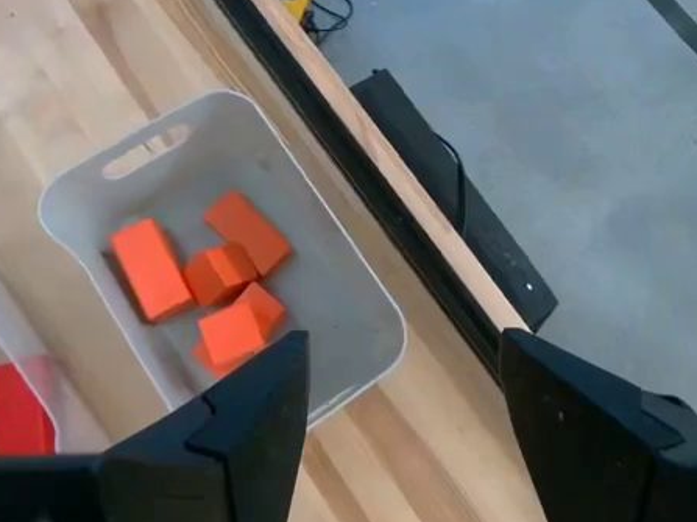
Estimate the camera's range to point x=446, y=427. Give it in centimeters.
34.6 cm
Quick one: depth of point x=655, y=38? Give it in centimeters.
145.8 cm
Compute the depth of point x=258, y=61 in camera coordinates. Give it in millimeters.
401 mm
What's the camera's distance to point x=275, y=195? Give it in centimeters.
37.1 cm
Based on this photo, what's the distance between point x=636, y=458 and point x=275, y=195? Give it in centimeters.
33.1 cm
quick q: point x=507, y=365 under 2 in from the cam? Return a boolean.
false
